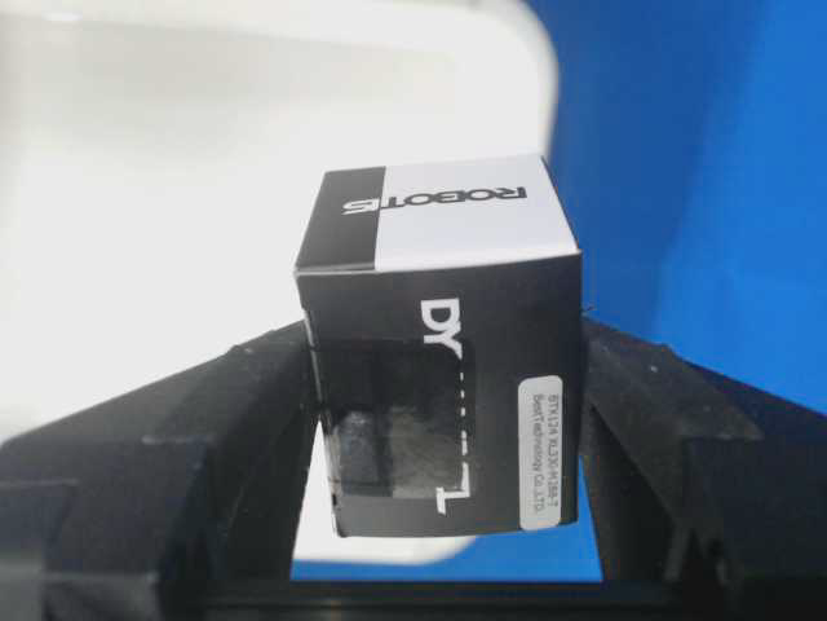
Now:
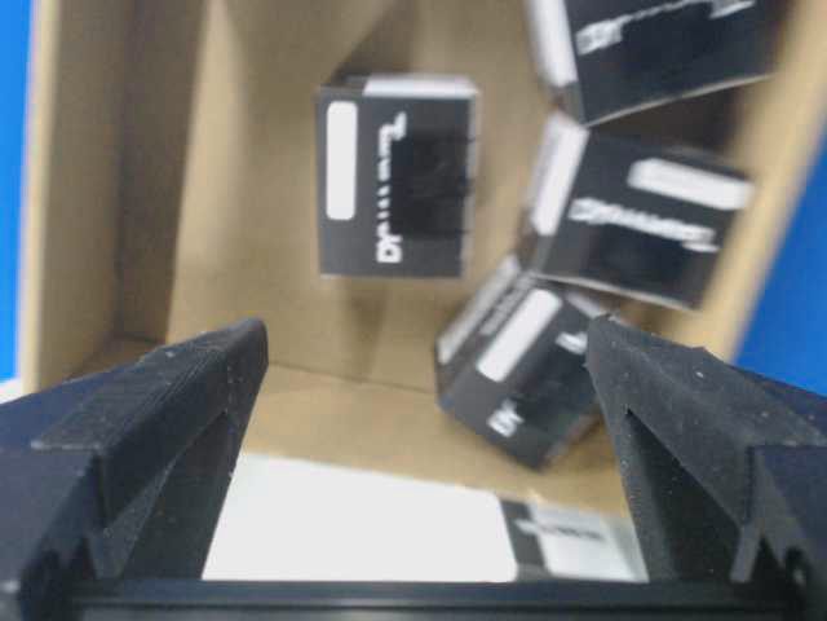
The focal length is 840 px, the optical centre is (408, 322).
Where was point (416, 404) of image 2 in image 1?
out of view
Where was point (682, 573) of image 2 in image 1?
on the gripper
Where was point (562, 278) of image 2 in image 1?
out of view
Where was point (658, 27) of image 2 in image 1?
out of view
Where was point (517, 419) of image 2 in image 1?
out of view
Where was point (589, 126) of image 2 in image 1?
out of view
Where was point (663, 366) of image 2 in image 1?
on the gripper
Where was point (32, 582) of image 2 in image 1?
on the gripper
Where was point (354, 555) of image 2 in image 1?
[148, 177]
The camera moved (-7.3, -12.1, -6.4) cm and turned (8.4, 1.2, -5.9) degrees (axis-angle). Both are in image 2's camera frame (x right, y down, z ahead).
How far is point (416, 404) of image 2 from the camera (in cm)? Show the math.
Match in image 1: out of view, so can't triangulate
Depth by eye ≈ 33.8 cm
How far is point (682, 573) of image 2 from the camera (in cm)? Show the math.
Match in image 1: it moves with the camera, so can't triangulate
Depth by eye ≈ 12.2 cm
